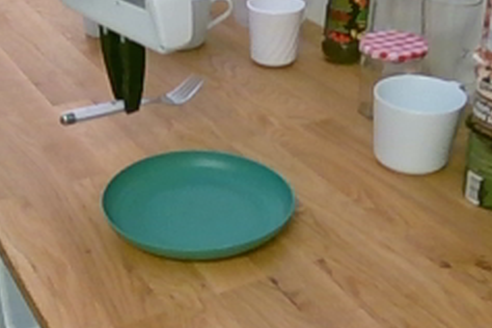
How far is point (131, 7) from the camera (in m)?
0.803
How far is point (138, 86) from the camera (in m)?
0.898
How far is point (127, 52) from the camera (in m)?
0.859
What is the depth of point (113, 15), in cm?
83.8
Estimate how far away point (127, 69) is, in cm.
87.3
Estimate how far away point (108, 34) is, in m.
0.874
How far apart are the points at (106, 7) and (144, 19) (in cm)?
6.9
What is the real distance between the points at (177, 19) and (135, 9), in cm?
4.6
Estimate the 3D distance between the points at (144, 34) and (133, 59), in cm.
7.0
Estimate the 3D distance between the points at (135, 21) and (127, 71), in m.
0.079
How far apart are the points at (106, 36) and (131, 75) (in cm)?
5.0
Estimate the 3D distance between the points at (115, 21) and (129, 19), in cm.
3.0
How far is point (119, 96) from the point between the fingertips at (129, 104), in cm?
1.7
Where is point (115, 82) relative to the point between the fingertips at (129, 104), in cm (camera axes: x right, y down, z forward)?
-1.5, -2.3, -1.7
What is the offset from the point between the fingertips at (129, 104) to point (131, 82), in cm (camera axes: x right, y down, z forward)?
0.5, -2.1, -3.2
